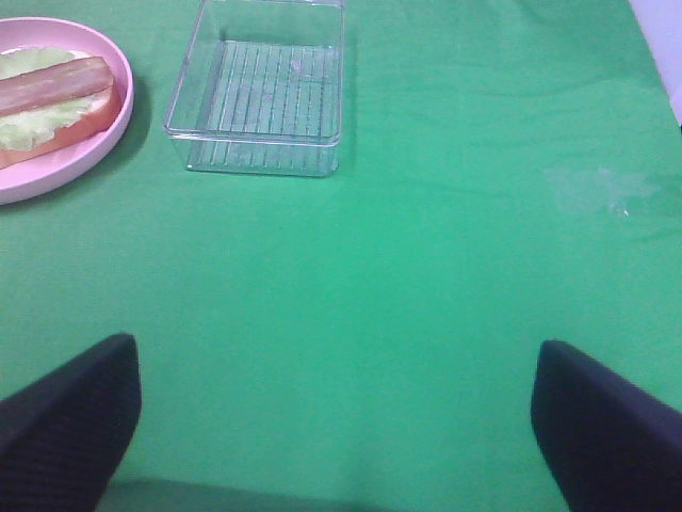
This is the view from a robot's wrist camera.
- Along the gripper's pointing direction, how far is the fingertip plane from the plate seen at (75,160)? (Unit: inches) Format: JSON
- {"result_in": 11.6}
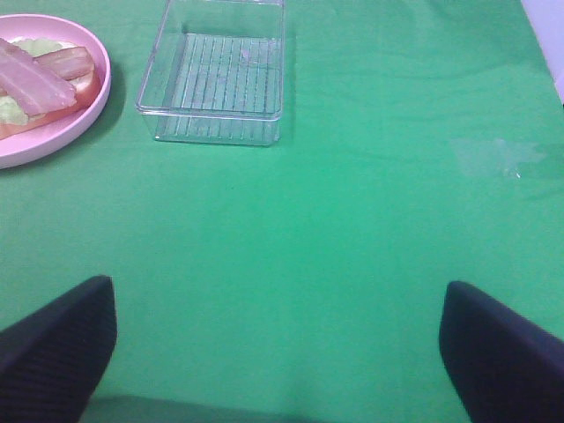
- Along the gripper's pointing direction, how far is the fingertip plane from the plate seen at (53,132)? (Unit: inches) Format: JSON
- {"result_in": 12.7}
